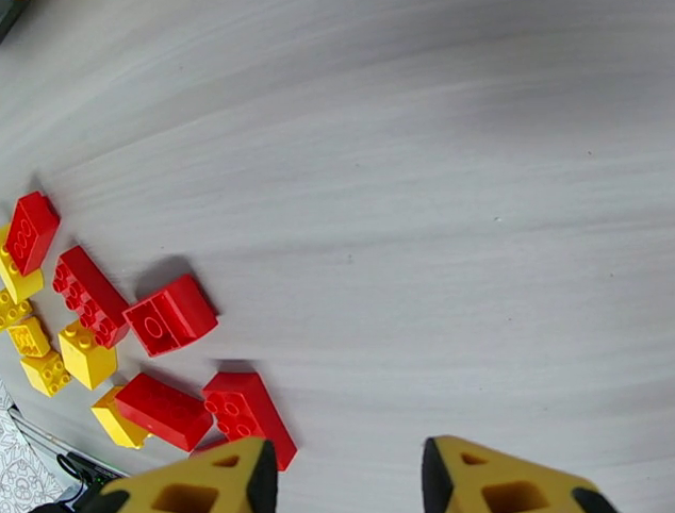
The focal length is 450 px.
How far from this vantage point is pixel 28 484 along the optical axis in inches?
21.75

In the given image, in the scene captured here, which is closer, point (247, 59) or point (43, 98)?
point (247, 59)

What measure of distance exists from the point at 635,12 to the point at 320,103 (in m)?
0.13

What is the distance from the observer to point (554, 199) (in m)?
0.15

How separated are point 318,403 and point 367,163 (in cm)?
13.4

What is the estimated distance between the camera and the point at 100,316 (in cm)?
25.3

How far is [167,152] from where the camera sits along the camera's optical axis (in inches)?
8.06

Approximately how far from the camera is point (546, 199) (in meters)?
0.15

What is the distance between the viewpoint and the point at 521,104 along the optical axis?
0.14 meters

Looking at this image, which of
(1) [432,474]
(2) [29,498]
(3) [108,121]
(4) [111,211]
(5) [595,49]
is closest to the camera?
(1) [432,474]

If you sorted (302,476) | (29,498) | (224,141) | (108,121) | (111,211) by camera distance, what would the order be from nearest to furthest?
(224,141) < (108,121) < (111,211) < (302,476) < (29,498)

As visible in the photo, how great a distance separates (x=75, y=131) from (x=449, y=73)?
0.700 ft

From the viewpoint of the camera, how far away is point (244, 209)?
201 mm

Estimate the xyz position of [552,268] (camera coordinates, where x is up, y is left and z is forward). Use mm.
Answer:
(-5, -83, 161)

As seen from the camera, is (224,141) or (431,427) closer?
(224,141)

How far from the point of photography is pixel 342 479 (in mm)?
259

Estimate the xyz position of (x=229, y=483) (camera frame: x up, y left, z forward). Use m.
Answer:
(-0.041, 0.020, 0.071)

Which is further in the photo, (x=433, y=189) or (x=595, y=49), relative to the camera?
(x=433, y=189)

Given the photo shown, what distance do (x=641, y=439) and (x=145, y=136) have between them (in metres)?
0.30

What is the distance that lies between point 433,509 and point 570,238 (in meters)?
0.12

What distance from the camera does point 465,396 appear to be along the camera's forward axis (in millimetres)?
199

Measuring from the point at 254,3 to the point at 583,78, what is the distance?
13.1 centimetres

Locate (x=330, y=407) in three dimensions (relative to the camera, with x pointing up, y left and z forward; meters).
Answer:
(-0.081, 0.004, 0.233)
